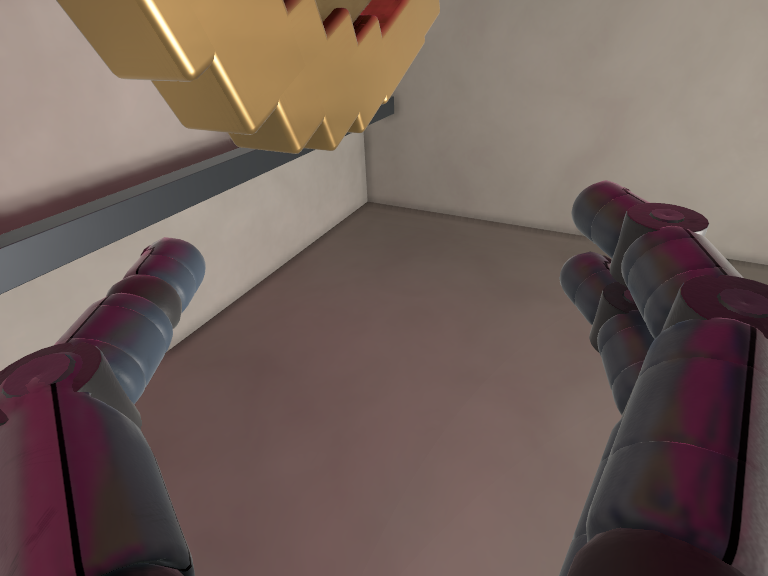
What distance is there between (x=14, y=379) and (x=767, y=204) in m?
1.91

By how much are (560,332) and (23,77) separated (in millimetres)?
1369

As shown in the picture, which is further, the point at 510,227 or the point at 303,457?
the point at 510,227

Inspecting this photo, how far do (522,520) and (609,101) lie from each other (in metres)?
1.38

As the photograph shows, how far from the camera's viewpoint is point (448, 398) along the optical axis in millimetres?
1009

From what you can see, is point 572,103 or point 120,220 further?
point 572,103

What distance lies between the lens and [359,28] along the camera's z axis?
118mm

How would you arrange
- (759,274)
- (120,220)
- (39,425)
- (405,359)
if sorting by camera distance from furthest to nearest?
1. (759,274)
2. (405,359)
3. (120,220)
4. (39,425)

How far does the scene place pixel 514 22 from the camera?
1.43 m

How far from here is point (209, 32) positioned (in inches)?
2.87

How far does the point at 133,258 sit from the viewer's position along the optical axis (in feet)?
3.38

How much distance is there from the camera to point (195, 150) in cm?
112.3

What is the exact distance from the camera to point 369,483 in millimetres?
832

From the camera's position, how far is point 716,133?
1343mm

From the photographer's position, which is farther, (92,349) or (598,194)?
(598,194)

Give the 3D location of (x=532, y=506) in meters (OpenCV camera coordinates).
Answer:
(0.284, 0.418, 0.783)

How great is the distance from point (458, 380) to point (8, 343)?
989mm

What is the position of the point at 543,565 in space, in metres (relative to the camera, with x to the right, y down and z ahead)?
(0.272, 0.474, 0.699)

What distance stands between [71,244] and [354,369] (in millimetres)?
676

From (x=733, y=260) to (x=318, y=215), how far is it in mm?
1587

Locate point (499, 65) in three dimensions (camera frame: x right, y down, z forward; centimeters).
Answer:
(42.9, -82.6, 152.0)

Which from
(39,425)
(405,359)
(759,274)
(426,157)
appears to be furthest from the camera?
(426,157)

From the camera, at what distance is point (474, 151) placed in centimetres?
172.3
